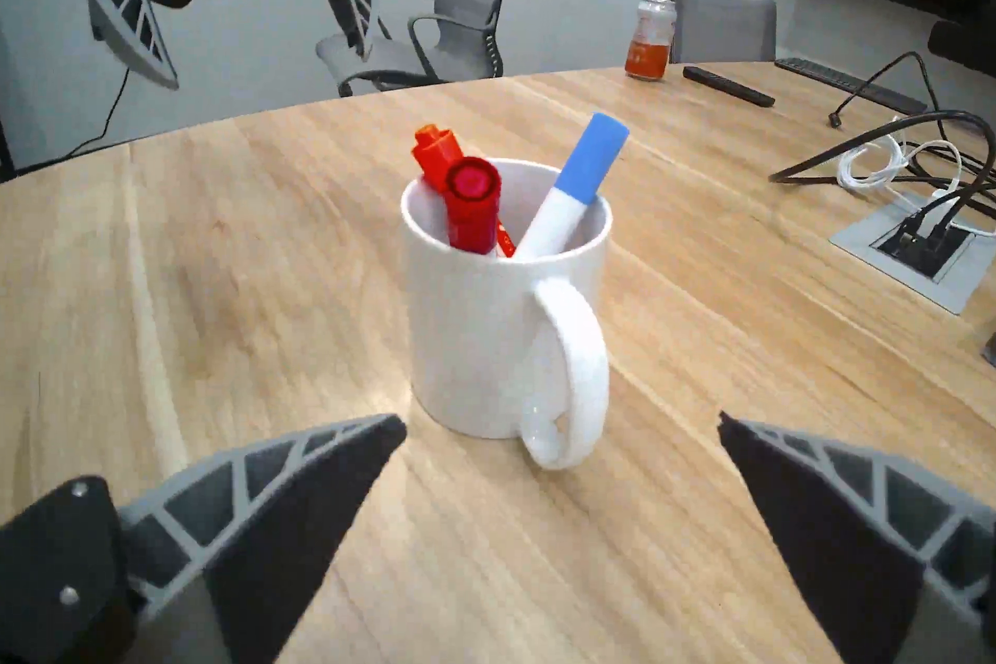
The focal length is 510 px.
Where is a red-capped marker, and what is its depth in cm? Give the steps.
Pixel: (473, 179)
Opposite edges: (444, 202), (498, 207)
Size in pixels = sqrt((498 - 444)**2 + (207 - 202)**2) = 54 px
Real size ~ 1.8 cm
Distance from the camera = focal length * real size / size in pixels = 510 * 1.8 / 54 = 17.0 cm
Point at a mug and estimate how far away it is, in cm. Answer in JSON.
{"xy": [506, 334], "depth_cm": 18.1}
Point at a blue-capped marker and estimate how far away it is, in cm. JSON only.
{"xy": [594, 154], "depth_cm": 20.1}
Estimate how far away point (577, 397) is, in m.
0.160
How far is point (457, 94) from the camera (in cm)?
61.4
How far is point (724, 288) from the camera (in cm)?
34.2
